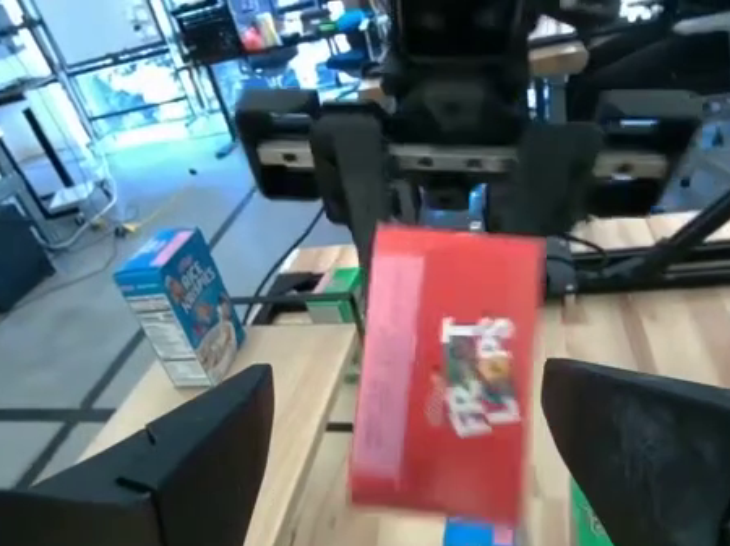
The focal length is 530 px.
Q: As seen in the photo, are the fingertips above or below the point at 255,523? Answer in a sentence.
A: In the photo, the fingertips are above the point at 255,523.
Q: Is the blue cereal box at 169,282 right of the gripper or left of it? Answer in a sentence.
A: Relative to the gripper, the blue cereal box at 169,282 is on the left.
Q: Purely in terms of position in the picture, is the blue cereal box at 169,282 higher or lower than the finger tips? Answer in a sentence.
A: The blue cereal box at 169,282 is higher in the picture.
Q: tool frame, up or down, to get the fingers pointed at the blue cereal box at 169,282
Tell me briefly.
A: Go down.
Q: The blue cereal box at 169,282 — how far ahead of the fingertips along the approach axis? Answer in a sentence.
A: Along where the gripper points, the separation between its tips and the blue cereal box at 169,282 is 12.4in.
